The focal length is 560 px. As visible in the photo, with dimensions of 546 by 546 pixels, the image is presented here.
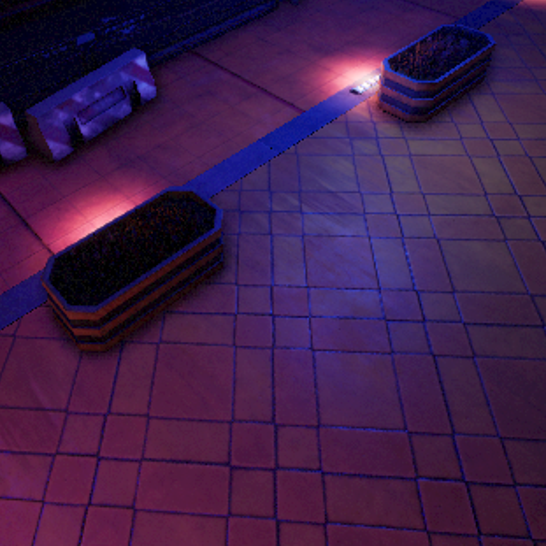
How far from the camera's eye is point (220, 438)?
240 inches

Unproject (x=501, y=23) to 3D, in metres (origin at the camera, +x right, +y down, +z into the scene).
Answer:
(4.80, -5.36, 12.00)

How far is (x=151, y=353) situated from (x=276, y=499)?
2014 millimetres

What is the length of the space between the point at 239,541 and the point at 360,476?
1.30 m

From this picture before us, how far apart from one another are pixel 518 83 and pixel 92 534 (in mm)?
9856

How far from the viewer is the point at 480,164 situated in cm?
901

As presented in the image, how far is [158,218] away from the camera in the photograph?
6813 millimetres

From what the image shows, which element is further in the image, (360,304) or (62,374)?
(360,304)

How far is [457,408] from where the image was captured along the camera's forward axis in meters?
6.49

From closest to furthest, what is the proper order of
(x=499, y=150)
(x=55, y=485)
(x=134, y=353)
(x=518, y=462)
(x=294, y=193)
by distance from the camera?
(x=55, y=485), (x=518, y=462), (x=134, y=353), (x=294, y=193), (x=499, y=150)

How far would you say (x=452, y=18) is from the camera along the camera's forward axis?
39.9 ft

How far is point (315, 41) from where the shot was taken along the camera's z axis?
11416 millimetres

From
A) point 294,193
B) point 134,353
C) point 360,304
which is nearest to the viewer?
point 134,353

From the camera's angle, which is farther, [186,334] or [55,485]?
[186,334]

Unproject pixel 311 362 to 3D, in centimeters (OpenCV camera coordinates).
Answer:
(38, 94, 671)

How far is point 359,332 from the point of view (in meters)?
6.99

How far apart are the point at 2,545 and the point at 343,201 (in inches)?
229

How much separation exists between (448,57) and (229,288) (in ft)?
18.2

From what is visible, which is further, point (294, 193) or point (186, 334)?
point (294, 193)

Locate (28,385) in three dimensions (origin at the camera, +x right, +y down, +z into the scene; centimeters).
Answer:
(-276, 123, 629)

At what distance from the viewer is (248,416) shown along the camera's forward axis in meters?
6.26

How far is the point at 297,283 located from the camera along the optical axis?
7.39 meters

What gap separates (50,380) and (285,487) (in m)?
2.76
